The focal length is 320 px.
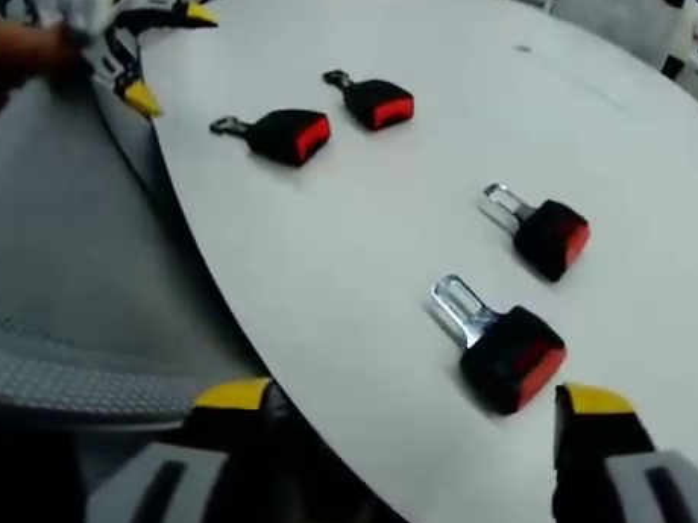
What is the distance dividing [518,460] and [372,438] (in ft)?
0.27

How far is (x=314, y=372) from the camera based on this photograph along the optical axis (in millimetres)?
177

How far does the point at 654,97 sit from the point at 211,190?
80.3 centimetres

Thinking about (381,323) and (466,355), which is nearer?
(466,355)

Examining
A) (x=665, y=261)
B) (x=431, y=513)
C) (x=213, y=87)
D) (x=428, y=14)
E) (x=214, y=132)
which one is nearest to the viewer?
(x=431, y=513)

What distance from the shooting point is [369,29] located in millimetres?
491

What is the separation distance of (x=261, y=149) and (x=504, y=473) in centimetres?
31.2

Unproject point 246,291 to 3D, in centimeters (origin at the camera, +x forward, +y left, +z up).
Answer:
(21.0, 7.0, -2.1)

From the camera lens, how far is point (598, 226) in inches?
8.27

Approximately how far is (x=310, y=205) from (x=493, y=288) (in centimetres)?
14.9

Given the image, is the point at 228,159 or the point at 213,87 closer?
the point at 228,159

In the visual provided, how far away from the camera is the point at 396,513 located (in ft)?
0.42

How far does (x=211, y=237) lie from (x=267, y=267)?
6.2cm

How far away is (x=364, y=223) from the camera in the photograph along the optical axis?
23.2cm

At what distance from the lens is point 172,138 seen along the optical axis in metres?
0.33

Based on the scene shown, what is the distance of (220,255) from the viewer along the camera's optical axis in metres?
0.23

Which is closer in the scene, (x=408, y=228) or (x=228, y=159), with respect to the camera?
(x=408, y=228)

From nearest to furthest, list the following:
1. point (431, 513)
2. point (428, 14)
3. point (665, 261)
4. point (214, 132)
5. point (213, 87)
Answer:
1. point (431, 513)
2. point (665, 261)
3. point (214, 132)
4. point (213, 87)
5. point (428, 14)

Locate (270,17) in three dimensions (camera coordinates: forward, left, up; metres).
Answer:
(0.637, 0.233, 0.619)

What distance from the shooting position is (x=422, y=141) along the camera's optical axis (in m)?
0.28

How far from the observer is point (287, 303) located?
0.664ft

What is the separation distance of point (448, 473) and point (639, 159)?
1.312 ft

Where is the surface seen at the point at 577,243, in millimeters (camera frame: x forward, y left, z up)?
(176, -152, 11)
